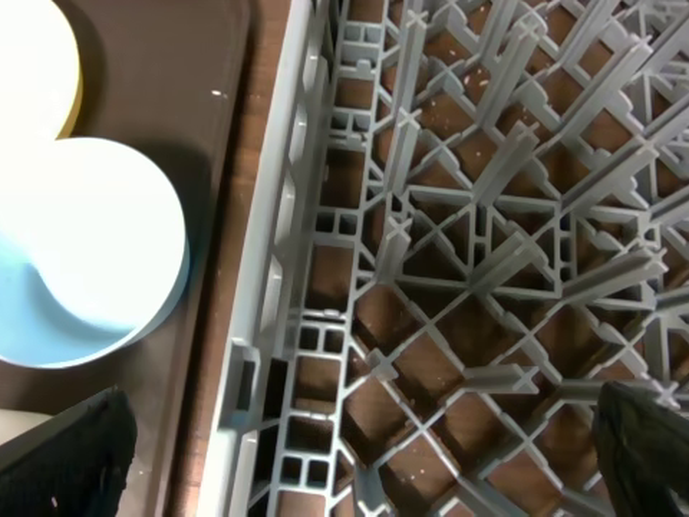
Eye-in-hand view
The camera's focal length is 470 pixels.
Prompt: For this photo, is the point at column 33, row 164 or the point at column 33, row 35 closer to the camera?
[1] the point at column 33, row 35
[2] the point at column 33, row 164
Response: [2]

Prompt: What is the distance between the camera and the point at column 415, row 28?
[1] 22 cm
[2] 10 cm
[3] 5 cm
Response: [1]

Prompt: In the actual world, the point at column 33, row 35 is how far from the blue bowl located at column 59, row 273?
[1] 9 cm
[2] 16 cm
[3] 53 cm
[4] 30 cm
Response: [2]

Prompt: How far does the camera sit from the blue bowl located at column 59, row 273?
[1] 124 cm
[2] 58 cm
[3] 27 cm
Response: [3]

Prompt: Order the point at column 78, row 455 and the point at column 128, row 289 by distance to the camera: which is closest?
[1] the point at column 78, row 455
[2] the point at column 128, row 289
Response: [1]

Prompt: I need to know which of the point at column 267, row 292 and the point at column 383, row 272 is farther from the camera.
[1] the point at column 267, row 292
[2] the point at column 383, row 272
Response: [2]

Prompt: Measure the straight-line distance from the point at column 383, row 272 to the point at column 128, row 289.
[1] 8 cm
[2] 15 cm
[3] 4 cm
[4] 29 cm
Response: [2]

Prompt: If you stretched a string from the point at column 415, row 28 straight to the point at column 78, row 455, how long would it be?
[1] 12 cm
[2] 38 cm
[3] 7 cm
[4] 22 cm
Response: [4]

